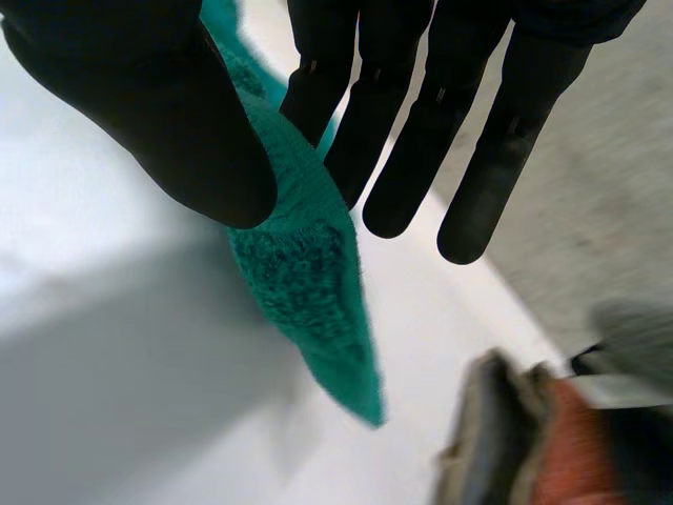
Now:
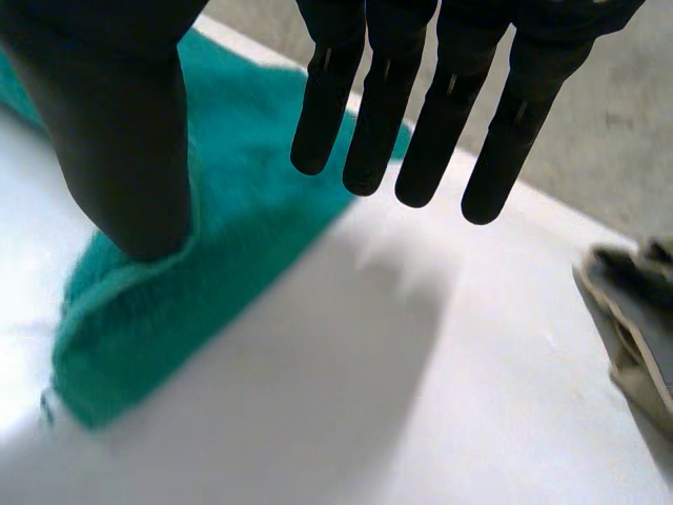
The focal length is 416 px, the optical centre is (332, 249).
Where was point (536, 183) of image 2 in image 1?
[499, 270]
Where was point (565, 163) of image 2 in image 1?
[530, 263]
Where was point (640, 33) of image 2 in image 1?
[632, 181]
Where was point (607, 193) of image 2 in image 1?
[555, 303]
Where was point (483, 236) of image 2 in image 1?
[407, 303]
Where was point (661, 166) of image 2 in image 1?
[607, 300]
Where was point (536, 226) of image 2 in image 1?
[467, 311]
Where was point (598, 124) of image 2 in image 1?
[570, 242]
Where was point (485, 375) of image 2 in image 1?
[328, 418]
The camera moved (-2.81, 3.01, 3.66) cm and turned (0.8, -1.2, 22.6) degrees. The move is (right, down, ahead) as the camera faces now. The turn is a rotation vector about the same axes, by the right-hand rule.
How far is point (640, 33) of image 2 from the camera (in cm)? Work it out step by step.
Match in image 1: (632, 181)
Lens distortion: small
Corrected for the turn = (632, 181) rotated by (-0.8, 1.2, -22.6) degrees = (595, 73)
Parallax in x = 595 - 640 = -45 px
Pixels from centre = 595 - 332 = 263 px
Depth = (focal length * move right - pixels from centre * move ahead) / parallax = (416 * (-2.81) - 263 * 3.66) / (-45) = (-1168.96 - 962.58) / (-45) = -2131.54 / (-45) = 47.4 cm
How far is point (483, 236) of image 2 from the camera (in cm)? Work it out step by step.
Match in image 1: (407, 303)
Lens distortion: small
Corrected for the turn = (407, 303) rotated by (-0.8, 1.2, -22.6) degrees = (432, 274)
Parallax in x = 432 - 483 = -51 px
Pixels from centre = 432 - 332 = 100 px
Depth = (focal length * move right - pixels from centre * move ahead) / parallax = (416 * (-2.81) - 100 * 3.66) / (-51) = (-1168.96 - 366) / (-51) = -1534.96 / (-51) = 30.1 cm
